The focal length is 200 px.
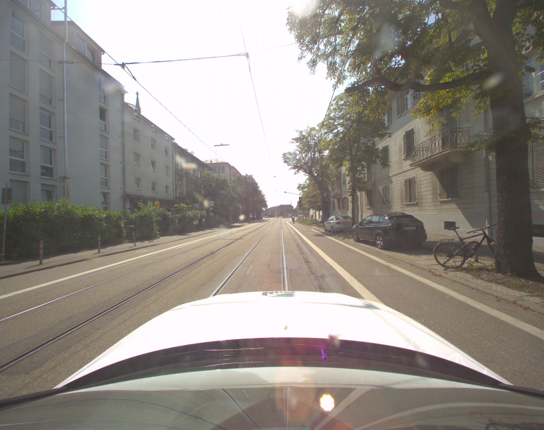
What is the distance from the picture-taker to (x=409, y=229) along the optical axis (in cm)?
801

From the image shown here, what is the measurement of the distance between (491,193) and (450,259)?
6.02 metres

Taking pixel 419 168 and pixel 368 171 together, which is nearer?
pixel 419 168

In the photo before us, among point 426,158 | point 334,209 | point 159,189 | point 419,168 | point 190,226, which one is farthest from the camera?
point 334,209

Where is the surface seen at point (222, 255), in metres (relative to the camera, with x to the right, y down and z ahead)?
(-2.14, 1.64, 8.15)

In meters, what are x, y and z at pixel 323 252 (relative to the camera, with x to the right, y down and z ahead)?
(1.96, 1.57, 8.40)

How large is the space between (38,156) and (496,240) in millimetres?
23888

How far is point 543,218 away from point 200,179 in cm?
4504

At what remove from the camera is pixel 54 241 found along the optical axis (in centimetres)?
969

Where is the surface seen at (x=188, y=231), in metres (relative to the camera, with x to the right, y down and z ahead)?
(-10.26, 2.01, 23.95)

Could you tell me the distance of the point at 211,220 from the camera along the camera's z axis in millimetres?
34296

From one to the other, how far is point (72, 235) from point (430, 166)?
66.3 ft

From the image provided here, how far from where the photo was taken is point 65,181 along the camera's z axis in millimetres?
15476

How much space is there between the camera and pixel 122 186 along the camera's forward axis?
21.7 metres

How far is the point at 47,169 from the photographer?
57.2 feet

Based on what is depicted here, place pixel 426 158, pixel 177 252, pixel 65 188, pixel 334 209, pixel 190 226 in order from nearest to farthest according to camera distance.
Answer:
pixel 177 252, pixel 426 158, pixel 65 188, pixel 190 226, pixel 334 209

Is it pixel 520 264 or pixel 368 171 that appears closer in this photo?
pixel 520 264

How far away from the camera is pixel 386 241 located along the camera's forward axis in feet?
27.2

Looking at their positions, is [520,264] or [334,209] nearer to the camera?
[520,264]

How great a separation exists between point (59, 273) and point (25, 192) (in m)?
12.9

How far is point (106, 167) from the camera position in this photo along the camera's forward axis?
1995 cm

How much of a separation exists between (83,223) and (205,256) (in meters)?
8.51

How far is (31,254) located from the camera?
29.3 feet
